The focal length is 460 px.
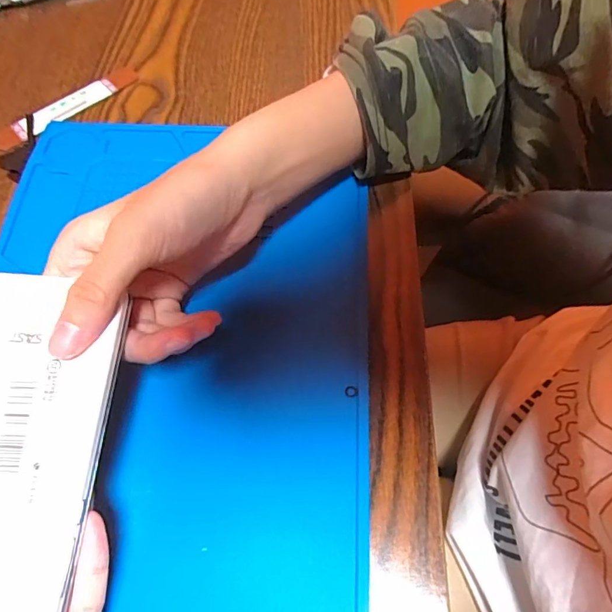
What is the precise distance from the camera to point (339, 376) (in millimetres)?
243

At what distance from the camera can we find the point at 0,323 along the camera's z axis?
191 mm

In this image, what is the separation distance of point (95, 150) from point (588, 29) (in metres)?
0.308

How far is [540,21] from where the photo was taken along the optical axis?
11.17 inches

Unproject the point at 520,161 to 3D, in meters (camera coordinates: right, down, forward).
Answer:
(0.159, -0.107, 0.356)

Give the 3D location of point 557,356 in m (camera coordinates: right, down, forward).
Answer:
(0.245, 0.051, 0.459)

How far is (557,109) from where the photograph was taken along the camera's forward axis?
1.021 feet

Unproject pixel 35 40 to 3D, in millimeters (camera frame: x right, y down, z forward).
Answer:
(-224, -218, 387)

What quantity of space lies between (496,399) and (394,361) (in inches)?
10.10

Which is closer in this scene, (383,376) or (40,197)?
(383,376)

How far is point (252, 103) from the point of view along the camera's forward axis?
0.349 metres

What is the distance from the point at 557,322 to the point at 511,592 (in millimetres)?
259

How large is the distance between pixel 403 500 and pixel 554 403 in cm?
22.6

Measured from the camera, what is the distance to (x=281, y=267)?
10.76 inches

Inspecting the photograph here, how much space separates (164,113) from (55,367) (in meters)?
0.232

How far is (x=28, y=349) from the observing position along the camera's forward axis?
0.187 metres

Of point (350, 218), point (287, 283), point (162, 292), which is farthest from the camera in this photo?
point (350, 218)

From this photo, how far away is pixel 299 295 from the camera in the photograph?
26.3 centimetres

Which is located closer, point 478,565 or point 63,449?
point 63,449

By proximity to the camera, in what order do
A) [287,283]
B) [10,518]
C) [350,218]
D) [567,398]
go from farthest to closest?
[567,398]
[350,218]
[287,283]
[10,518]

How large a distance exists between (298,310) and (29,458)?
0.144 m

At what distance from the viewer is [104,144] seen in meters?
0.325

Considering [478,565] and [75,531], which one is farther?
[478,565]
